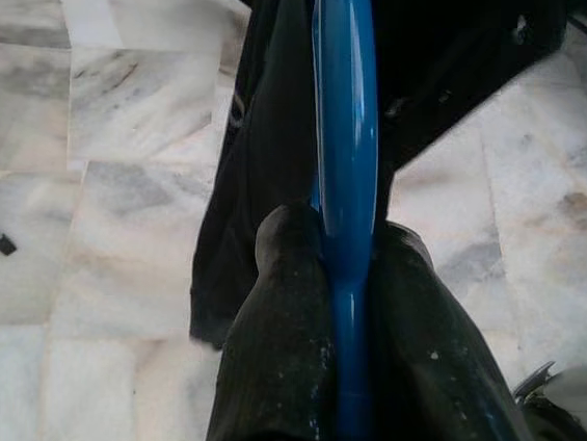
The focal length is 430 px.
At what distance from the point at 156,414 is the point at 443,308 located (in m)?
0.760

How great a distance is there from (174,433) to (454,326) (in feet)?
2.488

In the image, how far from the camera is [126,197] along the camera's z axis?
0.853m

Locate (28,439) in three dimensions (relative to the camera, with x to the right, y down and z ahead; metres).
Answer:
(-0.420, 0.347, 0.684)

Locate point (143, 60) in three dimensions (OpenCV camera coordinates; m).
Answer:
(-0.354, -0.377, 0.993)

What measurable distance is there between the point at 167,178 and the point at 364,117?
2.793 feet

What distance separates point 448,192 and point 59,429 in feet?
2.795

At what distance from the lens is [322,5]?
7.6 cm

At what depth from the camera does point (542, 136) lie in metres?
1.000

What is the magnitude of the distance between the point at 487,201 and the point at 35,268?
36.37 inches

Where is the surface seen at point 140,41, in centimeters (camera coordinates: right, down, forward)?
(-37.0, -43.5, 101.6)

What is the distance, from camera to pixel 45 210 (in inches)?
32.70

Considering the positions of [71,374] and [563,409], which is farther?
[71,374]

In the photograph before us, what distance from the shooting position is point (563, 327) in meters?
0.826

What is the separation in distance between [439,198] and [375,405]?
905 mm

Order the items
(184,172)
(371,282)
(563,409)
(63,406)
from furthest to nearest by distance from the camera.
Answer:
1. (184,172)
2. (63,406)
3. (563,409)
4. (371,282)

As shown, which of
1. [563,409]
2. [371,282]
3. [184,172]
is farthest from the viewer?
[184,172]

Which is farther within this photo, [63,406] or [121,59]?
[121,59]

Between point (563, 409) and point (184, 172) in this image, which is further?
point (184, 172)

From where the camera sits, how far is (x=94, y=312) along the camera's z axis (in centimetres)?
76.1

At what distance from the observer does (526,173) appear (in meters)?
0.954

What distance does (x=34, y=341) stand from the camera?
73.3 centimetres

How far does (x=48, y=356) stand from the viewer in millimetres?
727
